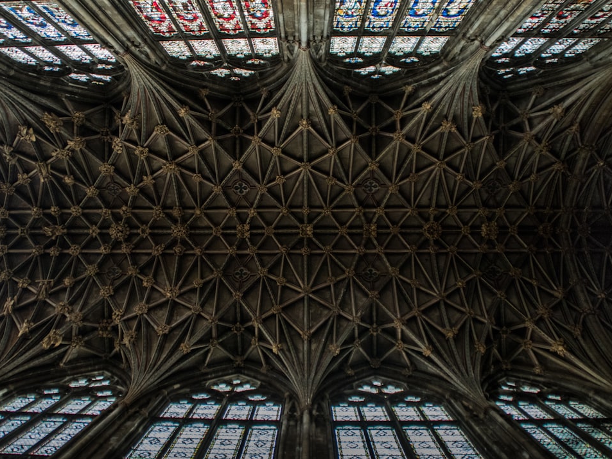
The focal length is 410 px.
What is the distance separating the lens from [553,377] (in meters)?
15.5

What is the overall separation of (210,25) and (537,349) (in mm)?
17117

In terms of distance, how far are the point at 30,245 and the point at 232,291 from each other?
8.76 meters

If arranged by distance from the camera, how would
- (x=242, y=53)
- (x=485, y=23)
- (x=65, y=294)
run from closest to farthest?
(x=485, y=23), (x=242, y=53), (x=65, y=294)

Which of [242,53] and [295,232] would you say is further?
[295,232]

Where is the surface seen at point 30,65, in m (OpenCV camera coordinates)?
(-9.54, -5.70, 14.35)

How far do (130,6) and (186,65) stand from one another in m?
3.23

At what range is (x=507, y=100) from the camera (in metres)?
15.9

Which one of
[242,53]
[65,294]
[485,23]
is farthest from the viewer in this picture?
[65,294]

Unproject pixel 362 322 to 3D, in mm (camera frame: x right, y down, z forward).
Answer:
(2450, 4022, 17560)

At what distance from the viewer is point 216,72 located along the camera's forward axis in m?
15.7

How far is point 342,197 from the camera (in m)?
18.1

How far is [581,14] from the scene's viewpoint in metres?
11.9

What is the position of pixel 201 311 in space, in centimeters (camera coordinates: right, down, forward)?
(-447, 354, 1768)

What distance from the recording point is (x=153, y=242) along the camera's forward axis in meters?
18.2

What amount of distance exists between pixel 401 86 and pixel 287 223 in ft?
24.5

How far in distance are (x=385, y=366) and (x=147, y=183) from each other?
499 inches

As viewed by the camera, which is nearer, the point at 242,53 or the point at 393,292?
the point at 242,53

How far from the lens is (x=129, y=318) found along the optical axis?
58.3 ft

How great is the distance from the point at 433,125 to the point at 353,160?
3520 mm

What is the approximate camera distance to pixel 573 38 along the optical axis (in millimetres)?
13064

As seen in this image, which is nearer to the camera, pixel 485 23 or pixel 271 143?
pixel 485 23

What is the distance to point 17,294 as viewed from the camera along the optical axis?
17.3 meters
